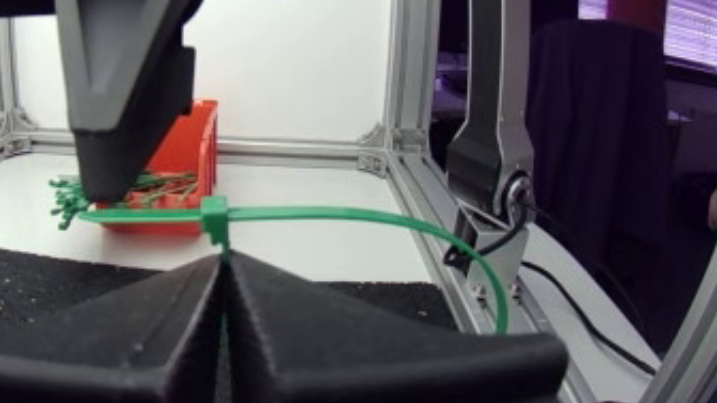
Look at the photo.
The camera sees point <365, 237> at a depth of 61.0 centimetres.
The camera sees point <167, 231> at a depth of 55.4 centimetres.
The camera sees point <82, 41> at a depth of 10.3 centimetres.
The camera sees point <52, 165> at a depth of 69.1 centimetres.
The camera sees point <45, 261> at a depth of 43.7 centimetres.
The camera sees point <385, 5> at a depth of 75.6 centimetres.
